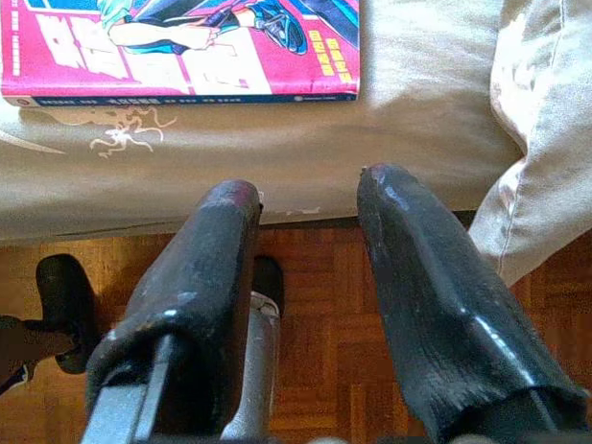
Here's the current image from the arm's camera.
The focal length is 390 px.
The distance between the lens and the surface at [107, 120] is two hundred thirty-three millimetres.
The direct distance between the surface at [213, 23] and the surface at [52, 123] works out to one hundred sixteen millimetres.
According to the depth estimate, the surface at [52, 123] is two hundred thirty-four millimetres from the camera.
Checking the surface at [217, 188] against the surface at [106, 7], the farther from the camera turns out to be the surface at [106, 7].
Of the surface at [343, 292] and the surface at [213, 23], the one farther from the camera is the surface at [343, 292].
